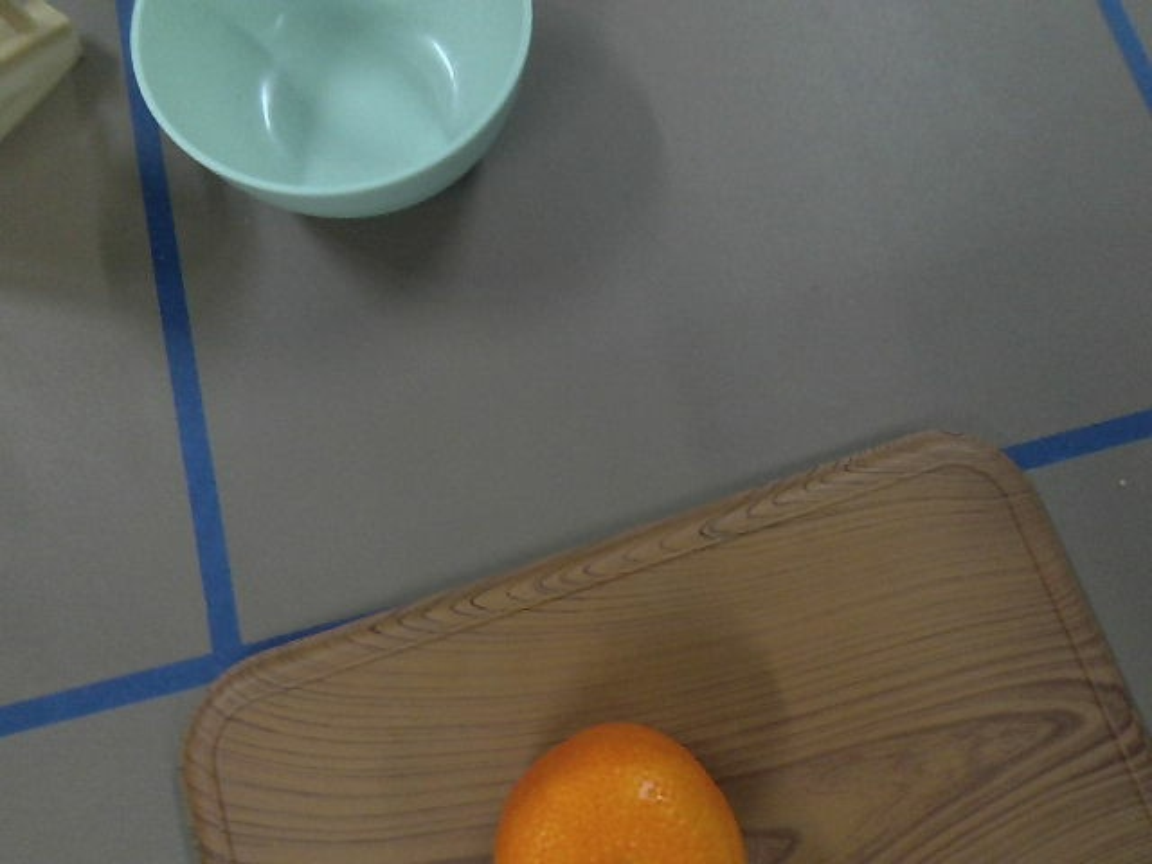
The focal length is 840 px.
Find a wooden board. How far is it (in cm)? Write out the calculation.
Position in the image: (866, 638)
Opposite edges: (281, 648), (1106, 648)
Size in pixels = 1106 - 281 = 825 px
Actual size ~ 25.0 cm
Distance from the camera = focal length * actual size / size in pixels = 840 * 25.0 / 825 = 25.5 cm
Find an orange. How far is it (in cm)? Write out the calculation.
Position in the image: (618, 796)
Opposite edges: (512, 792), (720, 792)
Size in pixels = 720 - 512 = 208 px
Actual size ~ 5.5 cm
Distance from the camera = focal length * actual size / size in pixels = 840 * 5.5 / 208 = 22.2 cm
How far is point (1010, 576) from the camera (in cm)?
25.9
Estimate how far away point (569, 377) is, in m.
0.281
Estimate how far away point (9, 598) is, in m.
0.264
